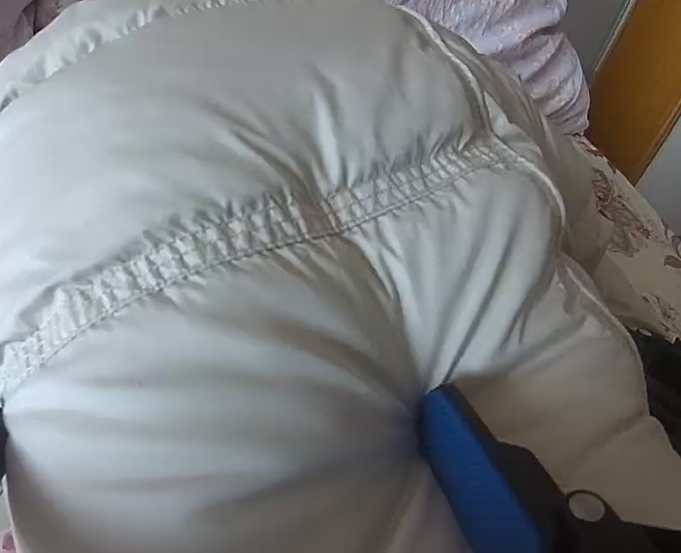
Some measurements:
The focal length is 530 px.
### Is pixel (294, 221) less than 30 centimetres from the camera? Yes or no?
yes

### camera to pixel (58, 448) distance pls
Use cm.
8.8

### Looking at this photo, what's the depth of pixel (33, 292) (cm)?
9.9

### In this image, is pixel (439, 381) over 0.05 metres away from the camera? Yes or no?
yes

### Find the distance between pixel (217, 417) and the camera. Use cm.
9.0

